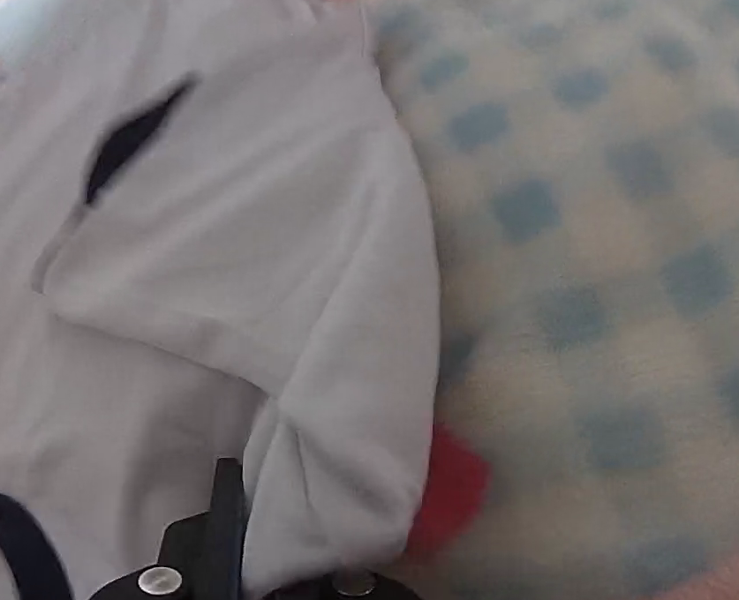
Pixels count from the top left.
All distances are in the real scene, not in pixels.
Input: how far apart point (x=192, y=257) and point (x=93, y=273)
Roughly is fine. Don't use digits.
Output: thirty-six millimetres
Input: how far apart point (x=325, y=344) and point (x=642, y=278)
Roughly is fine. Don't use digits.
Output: sixty-five millimetres
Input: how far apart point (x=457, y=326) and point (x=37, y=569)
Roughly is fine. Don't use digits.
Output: one hundred twenty-nine millimetres
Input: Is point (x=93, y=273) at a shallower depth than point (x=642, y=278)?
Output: no
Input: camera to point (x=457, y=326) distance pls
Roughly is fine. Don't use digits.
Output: one hundred twelve millimetres
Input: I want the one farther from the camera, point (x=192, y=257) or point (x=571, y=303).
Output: point (x=192, y=257)
